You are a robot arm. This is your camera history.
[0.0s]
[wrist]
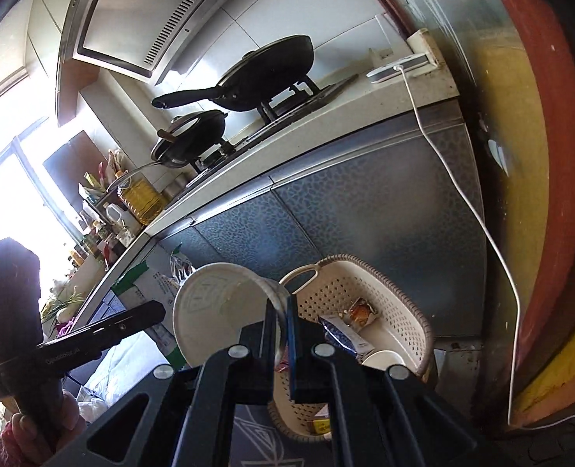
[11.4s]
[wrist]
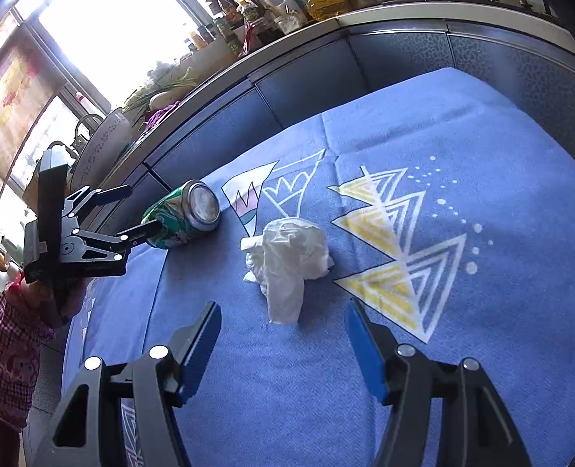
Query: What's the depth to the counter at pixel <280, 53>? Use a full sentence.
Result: The counter at pixel <280, 53> lies at roughly 558 mm from the camera.
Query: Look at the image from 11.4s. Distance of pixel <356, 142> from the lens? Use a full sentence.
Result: Pixel <356, 142> lies at roughly 233 mm from the camera.
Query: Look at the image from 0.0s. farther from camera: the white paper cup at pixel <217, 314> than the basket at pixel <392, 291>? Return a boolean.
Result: false
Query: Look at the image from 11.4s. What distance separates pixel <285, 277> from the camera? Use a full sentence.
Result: The camera is separated from pixel <285, 277> by 157 mm.
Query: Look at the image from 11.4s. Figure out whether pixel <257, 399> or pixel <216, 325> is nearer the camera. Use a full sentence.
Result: For pixel <216, 325> versus pixel <257, 399>, closer to the camera is pixel <216, 325>.
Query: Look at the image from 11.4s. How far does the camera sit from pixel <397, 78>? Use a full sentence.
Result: The distance from the camera to pixel <397, 78> is 571 mm.
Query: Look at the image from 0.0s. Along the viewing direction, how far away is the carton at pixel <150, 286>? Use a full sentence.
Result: By my estimate, the carton at pixel <150, 286> is 162 mm from the camera.
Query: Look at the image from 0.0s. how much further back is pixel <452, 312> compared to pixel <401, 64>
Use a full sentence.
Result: The depth of pixel <452, 312> exceeds that of pixel <401, 64> by 250 mm.
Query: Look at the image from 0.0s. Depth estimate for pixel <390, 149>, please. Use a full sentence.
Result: From the lens, pixel <390, 149> is about 308 mm away.
